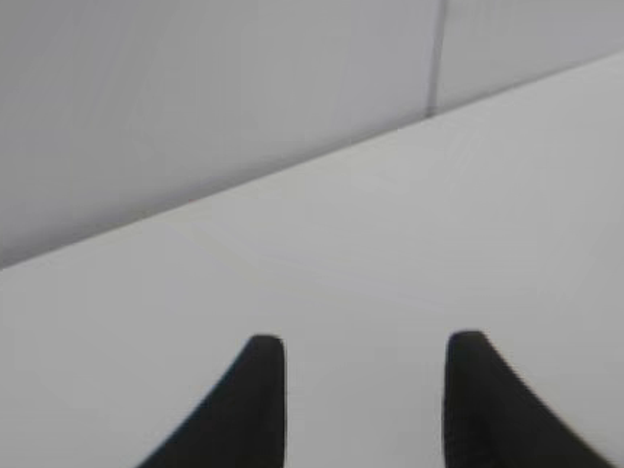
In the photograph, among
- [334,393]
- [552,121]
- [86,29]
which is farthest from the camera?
[552,121]

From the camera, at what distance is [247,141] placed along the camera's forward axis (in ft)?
1.775

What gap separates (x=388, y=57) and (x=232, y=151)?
0.516 feet

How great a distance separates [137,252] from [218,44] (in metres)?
0.151

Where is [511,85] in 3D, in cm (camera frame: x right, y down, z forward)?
(19.9, -14.8, 69.4)

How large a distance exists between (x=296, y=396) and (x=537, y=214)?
0.232 m

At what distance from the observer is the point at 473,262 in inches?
17.58

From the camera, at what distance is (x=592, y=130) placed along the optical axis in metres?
0.599

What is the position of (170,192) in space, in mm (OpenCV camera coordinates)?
(-102, -30, 519)

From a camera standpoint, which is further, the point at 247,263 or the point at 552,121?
the point at 552,121

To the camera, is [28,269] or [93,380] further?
[28,269]

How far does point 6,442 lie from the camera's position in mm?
338

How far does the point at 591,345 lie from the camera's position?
388mm

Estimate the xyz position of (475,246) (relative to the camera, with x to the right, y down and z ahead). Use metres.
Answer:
(0.106, 0.008, 0.461)

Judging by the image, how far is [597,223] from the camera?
19.08 inches

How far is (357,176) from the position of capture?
0.533 metres

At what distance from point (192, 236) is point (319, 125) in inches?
6.36

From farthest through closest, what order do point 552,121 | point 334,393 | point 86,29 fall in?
point 552,121
point 86,29
point 334,393

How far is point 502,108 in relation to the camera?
634 mm

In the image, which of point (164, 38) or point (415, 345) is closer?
point (415, 345)

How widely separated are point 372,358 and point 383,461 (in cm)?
6.4

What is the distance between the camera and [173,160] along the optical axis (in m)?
0.509

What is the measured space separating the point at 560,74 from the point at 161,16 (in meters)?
0.424
